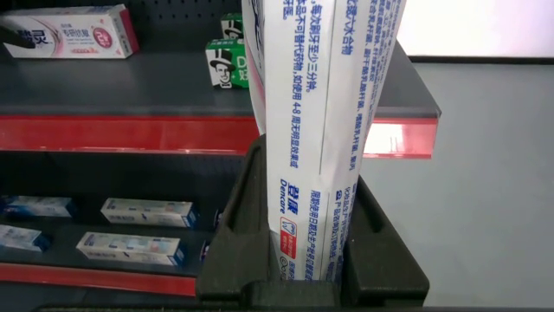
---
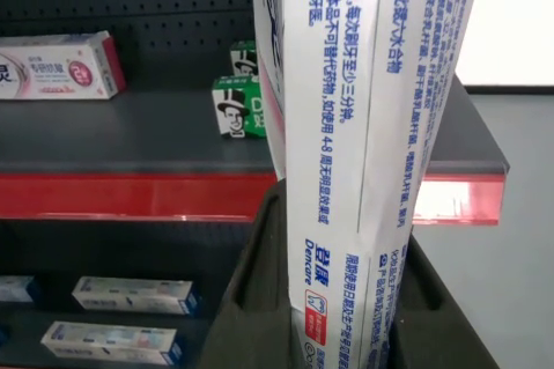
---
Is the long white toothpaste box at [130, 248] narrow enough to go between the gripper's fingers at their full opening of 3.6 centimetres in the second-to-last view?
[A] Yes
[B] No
[B]
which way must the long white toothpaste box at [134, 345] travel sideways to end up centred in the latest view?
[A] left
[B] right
[B]
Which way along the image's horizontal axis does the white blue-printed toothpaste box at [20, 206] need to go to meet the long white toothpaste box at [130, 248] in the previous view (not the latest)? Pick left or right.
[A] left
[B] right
[B]
